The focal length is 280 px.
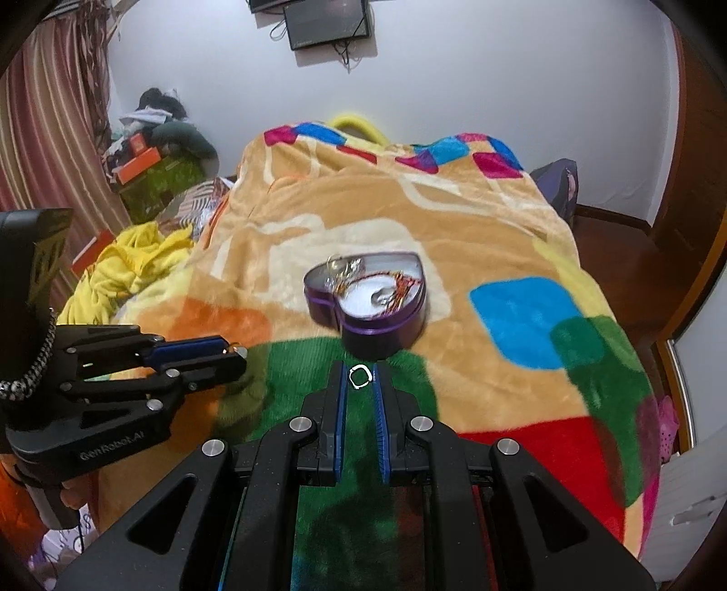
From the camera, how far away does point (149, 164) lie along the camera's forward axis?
1146mm

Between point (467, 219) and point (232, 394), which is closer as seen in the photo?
point (232, 394)

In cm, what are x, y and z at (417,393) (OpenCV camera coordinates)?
(4.0, 5.8, 16.8)

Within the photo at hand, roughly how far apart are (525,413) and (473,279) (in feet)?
0.453

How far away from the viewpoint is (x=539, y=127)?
3.380ft

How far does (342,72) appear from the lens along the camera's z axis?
3.537 ft

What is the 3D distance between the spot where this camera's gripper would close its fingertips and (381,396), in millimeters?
36

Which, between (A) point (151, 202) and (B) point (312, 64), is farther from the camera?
(A) point (151, 202)

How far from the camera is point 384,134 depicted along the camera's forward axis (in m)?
1.308

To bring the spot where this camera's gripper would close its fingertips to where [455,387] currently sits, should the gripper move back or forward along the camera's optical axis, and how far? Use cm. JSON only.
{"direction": "forward", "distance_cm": 3.1}

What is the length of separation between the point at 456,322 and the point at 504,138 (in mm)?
1473

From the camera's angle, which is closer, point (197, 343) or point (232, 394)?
point (197, 343)

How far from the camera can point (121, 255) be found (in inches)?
20.13

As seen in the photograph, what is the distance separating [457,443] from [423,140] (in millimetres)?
1551

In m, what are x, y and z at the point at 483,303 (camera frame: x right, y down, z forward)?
(0.109, 0.002, 0.220)

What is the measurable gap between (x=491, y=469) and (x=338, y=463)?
0.142 ft

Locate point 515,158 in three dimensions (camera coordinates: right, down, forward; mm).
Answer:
(422, -373, 581)

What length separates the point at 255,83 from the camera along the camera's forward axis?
1.154 m

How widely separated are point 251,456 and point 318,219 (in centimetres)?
31.8

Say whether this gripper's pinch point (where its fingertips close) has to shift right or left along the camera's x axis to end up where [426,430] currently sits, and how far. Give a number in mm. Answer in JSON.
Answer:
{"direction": "right", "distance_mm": 20}

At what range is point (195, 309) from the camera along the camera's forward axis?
0.789 feet

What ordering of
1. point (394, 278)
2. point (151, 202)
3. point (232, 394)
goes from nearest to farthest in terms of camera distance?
1. point (232, 394)
2. point (394, 278)
3. point (151, 202)

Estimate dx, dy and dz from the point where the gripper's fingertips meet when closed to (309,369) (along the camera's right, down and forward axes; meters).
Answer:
(-0.034, 0.013, 0.069)

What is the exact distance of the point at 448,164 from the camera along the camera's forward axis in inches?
25.10

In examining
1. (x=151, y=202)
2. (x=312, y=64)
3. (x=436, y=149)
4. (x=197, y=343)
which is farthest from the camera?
(x=151, y=202)

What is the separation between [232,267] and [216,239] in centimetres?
30.7

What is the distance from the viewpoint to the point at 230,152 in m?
1.509
